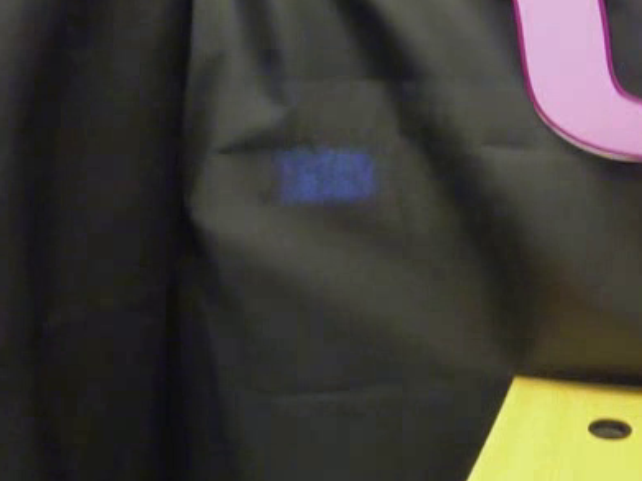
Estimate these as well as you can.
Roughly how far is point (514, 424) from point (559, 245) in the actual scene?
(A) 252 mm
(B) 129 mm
(A)
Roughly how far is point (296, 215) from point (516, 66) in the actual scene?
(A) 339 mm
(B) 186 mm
(A)
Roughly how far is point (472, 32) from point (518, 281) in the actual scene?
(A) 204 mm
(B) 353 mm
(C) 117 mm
(B)
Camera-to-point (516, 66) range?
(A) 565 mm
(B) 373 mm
(A)
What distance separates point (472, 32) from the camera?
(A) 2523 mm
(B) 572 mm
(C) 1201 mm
(B)
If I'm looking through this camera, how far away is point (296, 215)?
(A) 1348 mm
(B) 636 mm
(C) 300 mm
(B)
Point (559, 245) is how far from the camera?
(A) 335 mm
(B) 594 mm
(B)
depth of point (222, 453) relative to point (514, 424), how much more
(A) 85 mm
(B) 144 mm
(A)
